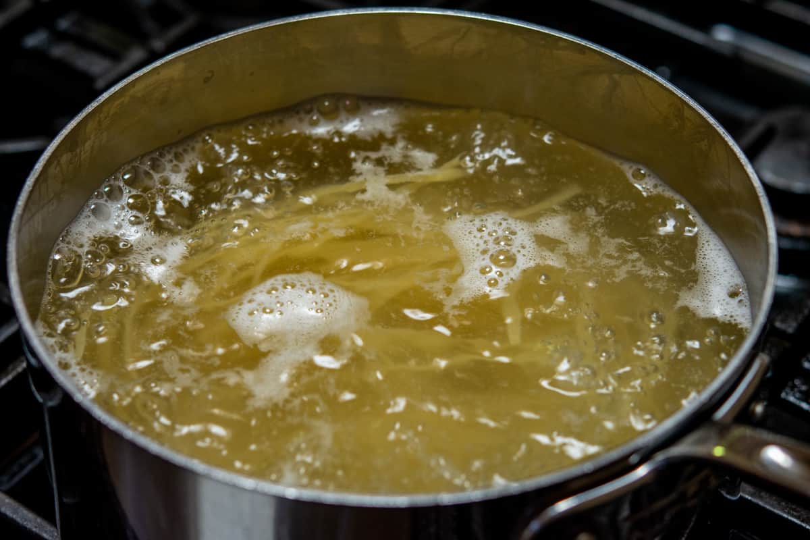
Camera-wise, the pot rim near x=404, y=500 or the spot at x=598, y=187, which is closer?
A. the spot at x=598, y=187
B. the pot rim near x=404, y=500

B.

Measure how far the pot rim near x=404, y=500 and the spot at x=331, y=23 are from each other.
A. 6 centimeters
B. 12 centimeters
C. 3 centimeters
D. 23 centimeters

D.

For the spot at x=331, y=23 and the spot at x=545, y=455, whose distance to the camera is larger?
A. the spot at x=545, y=455
B. the spot at x=331, y=23

B.

Camera distance of the spot at x=536, y=251?
A. 24 centimeters
B. 101 centimeters
C. 49 centimeters
D. 12 centimeters

C.

Can you measure the spot at x=536, y=251 to the spot at x=598, y=187?
A. 2 centimeters
B. 5 centimeters
C. 9 centimeters

B.

